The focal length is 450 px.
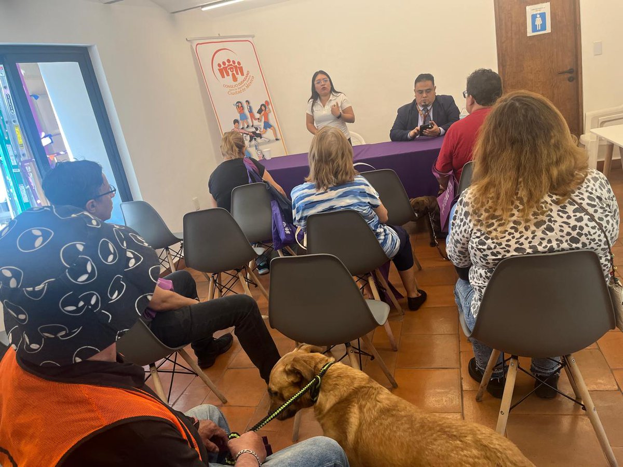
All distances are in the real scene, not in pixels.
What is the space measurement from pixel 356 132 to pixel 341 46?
3.59ft

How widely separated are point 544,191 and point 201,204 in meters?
4.36

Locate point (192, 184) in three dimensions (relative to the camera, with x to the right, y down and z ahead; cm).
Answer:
(-134, -54, 507)

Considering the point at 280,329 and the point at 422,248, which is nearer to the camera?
the point at 280,329

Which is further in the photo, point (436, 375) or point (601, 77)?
point (601, 77)

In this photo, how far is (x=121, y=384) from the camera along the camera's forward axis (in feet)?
2.83

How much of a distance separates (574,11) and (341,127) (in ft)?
9.45

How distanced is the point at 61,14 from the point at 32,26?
0.32 meters

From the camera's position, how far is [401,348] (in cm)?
243

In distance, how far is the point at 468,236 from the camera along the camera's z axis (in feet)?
5.12

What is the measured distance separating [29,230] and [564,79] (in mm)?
5824

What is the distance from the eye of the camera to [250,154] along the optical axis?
5.38m

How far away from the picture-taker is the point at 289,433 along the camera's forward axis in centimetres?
199

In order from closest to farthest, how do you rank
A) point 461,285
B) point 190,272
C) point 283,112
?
point 461,285
point 190,272
point 283,112

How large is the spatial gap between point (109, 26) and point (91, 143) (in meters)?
1.09

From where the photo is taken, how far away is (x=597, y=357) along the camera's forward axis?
81.0 inches

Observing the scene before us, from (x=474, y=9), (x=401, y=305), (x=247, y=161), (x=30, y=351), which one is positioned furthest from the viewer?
(x=474, y=9)

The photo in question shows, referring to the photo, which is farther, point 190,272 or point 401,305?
point 190,272

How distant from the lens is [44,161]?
3.47 metres

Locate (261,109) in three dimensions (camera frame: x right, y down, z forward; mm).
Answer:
(-633, -1586, 5766)

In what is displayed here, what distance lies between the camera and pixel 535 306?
1387 millimetres

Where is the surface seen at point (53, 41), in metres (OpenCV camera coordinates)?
(-2.01, -1.50, 3.53)

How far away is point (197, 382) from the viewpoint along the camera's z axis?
2.54 meters
